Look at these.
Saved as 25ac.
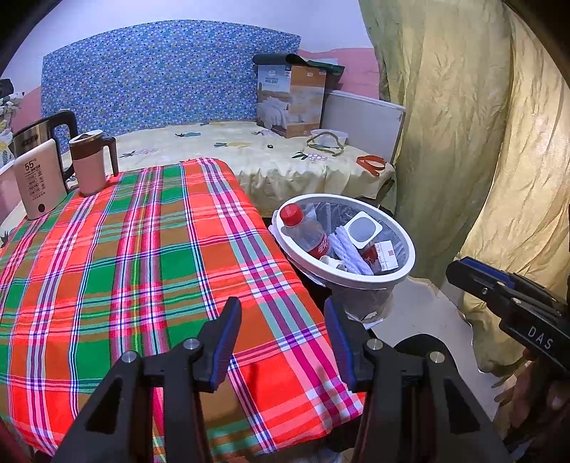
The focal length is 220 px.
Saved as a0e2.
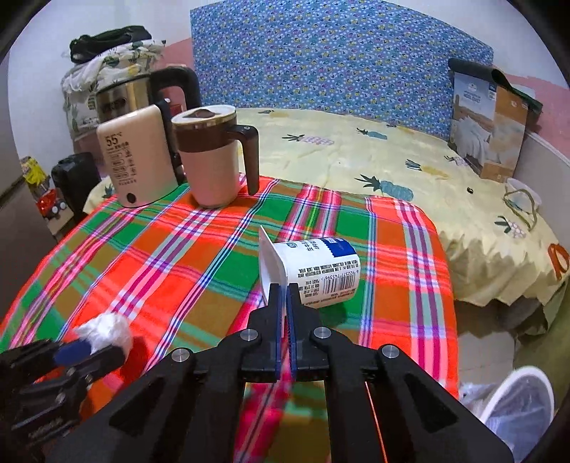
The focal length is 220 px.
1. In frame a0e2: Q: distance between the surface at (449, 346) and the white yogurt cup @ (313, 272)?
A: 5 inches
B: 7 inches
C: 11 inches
B
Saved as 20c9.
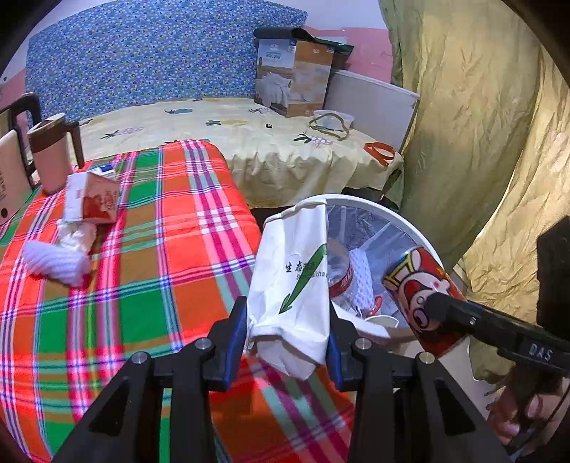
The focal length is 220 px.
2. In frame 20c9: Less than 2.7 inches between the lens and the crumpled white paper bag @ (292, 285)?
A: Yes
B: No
B
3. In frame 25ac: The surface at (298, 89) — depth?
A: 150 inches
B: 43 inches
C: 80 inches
B
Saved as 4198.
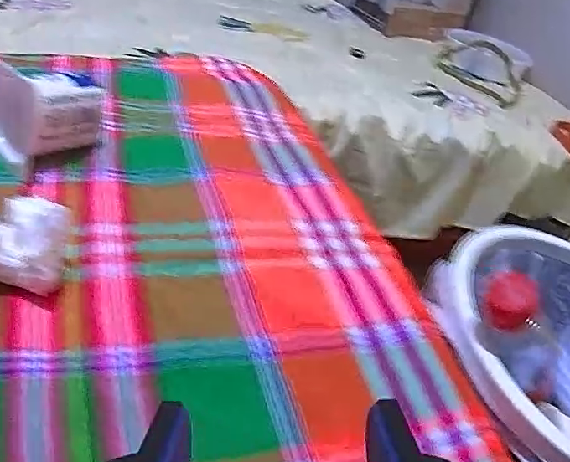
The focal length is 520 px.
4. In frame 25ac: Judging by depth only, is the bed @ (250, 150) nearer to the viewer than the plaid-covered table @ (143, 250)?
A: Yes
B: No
B
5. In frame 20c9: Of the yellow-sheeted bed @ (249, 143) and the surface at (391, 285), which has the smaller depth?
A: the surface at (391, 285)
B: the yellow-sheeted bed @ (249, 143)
A
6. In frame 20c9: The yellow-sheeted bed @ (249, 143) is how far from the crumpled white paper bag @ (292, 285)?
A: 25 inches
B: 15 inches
A
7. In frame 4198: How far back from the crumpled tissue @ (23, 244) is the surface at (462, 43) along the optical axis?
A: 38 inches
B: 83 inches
A
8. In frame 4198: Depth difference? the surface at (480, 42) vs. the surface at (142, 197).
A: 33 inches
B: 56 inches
A
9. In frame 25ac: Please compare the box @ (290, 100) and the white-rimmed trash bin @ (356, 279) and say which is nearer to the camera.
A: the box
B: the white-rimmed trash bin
B
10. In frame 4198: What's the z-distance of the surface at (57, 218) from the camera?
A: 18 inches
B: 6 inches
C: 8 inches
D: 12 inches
C
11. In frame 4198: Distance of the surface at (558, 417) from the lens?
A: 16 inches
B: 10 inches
B
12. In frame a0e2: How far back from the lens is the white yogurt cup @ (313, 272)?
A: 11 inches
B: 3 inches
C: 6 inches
C
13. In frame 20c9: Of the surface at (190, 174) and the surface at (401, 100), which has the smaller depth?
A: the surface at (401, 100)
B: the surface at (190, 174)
B
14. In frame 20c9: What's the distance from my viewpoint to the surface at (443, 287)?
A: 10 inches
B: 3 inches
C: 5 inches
C
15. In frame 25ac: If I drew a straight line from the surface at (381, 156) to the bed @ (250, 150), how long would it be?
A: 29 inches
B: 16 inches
A
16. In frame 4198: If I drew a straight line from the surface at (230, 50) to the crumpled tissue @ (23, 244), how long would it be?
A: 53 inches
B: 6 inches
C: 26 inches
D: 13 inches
C
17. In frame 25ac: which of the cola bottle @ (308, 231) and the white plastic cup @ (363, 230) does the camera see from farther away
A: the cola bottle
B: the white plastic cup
B
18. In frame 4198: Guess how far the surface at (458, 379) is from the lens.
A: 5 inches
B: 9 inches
B
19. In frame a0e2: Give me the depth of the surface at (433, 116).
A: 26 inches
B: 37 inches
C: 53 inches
B
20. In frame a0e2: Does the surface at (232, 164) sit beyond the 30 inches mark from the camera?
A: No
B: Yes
A
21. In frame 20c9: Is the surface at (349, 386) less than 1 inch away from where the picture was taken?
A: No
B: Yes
A
